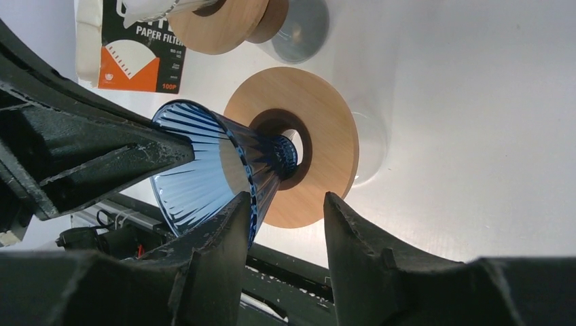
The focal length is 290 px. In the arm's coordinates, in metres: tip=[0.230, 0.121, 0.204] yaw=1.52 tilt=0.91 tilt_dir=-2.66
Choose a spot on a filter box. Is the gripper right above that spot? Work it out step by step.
Filter box: at (136, 51)
Spot straight below the gripper: (333, 178)
Offset right in the image ≈ -0.331 m
Offset up in the image ≈ 0.134 m
Image right, in the arm's axes = (cos(yaw), sin(yaw)) = (cos(1.52), sin(1.52)) = (0.051, 0.999)
Image up, in the arm's axes = (-sin(yaw), cos(yaw)) = (-0.999, 0.051)
Move = offset right × image right + offset up × image up = -0.331 × (0.051, 0.999) + 0.134 × (-0.999, 0.051) = (-0.151, -0.324) m
Goal = tip + move = (0.230, 0.121) + (-0.151, -0.324) = (0.079, -0.203) m
Distance to move = √((-0.151)² + (-0.324)²) = 0.357 m
Lined up (within 0.02 m)? 0.357 ≥ 0.02, so no
